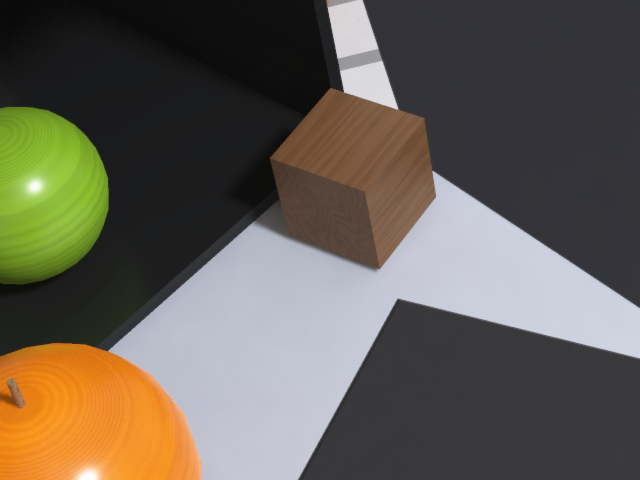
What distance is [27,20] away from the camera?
0.727 meters

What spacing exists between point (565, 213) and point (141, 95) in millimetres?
881

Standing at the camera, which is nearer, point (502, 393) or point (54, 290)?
point (502, 393)

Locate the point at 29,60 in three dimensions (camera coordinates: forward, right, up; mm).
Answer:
(709, -115, 71)

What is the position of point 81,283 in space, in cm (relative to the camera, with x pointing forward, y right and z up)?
(62.1, -8.2, -1.5)

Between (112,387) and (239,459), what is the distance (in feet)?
0.257

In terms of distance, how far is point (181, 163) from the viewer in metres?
0.655

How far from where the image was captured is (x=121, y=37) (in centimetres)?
71.0

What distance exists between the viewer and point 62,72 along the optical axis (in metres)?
0.701

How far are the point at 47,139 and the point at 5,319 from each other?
0.216 ft

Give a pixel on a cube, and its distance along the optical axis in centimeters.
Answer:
[354,177], 58.9 centimeters

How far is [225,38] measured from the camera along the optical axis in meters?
0.667

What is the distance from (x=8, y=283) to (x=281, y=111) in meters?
0.124

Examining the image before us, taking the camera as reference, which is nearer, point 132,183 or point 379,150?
point 379,150

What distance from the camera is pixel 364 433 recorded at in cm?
24.8

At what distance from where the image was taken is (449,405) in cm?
24.9

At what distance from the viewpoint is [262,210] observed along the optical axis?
638 mm

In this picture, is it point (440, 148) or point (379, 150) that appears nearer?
point (379, 150)
